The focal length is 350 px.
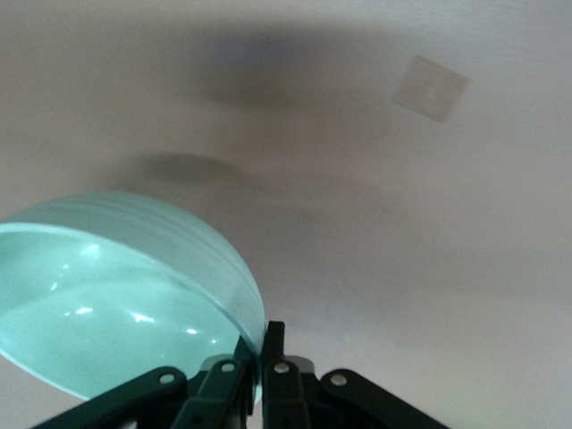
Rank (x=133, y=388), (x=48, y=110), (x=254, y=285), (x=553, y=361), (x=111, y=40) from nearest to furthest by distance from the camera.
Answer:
(x=133, y=388) < (x=254, y=285) < (x=111, y=40) < (x=48, y=110) < (x=553, y=361)

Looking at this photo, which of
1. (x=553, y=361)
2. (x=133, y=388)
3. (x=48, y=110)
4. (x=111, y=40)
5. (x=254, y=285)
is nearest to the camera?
(x=133, y=388)

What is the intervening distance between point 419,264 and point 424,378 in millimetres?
119

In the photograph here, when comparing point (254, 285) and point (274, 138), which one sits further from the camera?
point (274, 138)

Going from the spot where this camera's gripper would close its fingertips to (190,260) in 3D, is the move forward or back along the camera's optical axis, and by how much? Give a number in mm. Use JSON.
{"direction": "back", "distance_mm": 46}

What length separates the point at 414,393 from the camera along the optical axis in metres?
0.293

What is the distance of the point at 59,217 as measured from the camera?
0.366 feet

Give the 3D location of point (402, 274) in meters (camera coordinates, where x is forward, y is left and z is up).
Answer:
(0.230, -0.076, -0.039)

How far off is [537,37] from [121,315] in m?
0.243

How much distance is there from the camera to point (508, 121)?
17.3 centimetres

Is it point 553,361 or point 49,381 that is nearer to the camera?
point 49,381

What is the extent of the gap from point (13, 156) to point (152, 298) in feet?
0.455

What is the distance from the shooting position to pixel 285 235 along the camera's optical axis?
8.91 inches

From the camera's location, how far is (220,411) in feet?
0.295

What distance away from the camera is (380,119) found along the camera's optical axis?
181 millimetres

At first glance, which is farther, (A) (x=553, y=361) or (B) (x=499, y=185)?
(A) (x=553, y=361)

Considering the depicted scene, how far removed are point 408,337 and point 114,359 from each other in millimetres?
199

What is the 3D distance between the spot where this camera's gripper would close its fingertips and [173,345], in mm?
59

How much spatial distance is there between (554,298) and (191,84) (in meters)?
0.261

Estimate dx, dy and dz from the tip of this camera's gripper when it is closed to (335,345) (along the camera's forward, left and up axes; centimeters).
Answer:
(11.1, -4.9, -4.4)

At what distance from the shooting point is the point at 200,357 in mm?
188

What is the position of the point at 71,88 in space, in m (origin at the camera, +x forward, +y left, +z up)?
(0.194, 0.123, 0.072)

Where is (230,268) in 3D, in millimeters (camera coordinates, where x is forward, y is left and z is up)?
(132, 22, -20)

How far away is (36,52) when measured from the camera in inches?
7.32

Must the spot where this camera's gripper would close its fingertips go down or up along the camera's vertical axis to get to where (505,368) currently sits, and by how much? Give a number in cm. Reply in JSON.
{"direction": "down", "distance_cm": 5.7}

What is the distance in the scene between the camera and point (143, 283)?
18.4cm
